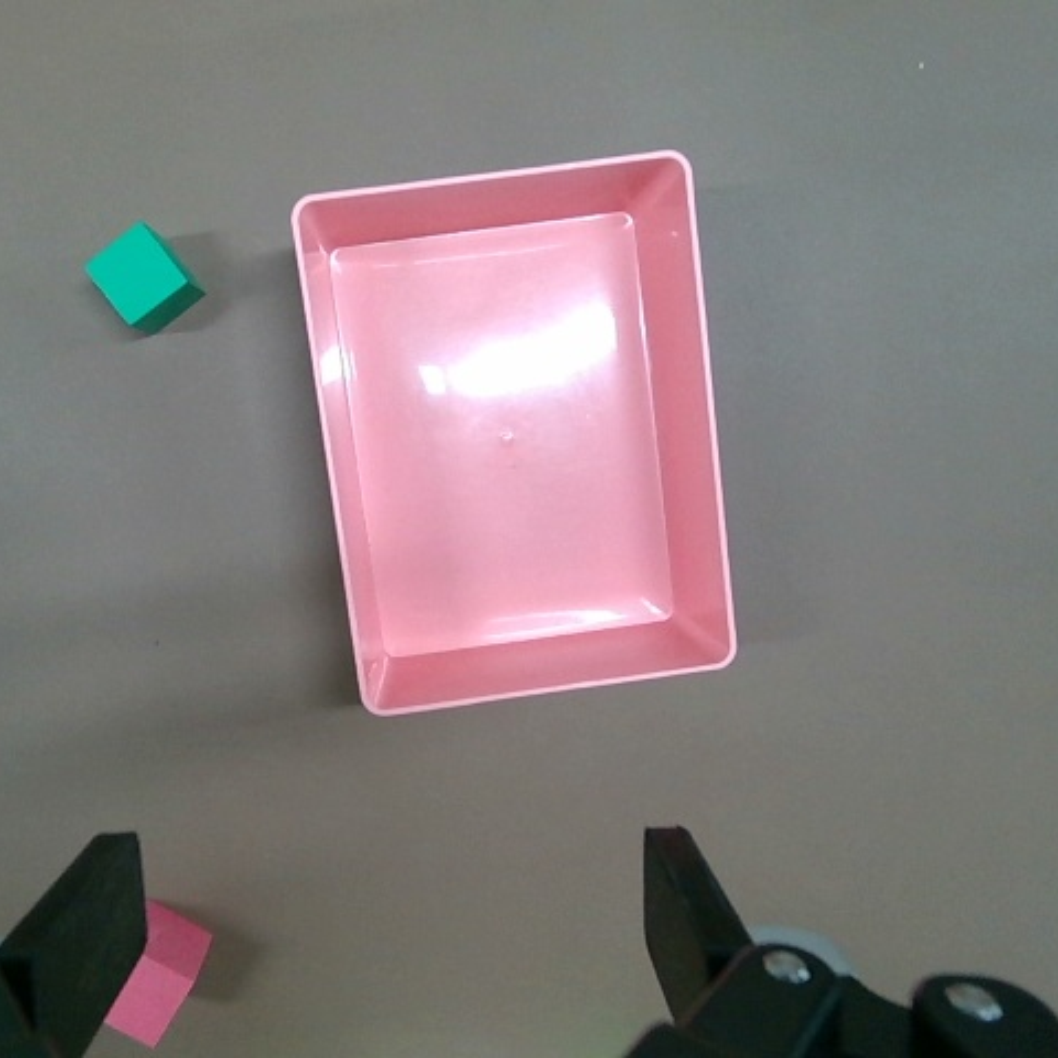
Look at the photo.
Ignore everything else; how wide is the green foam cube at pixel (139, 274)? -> 5.2 centimeters
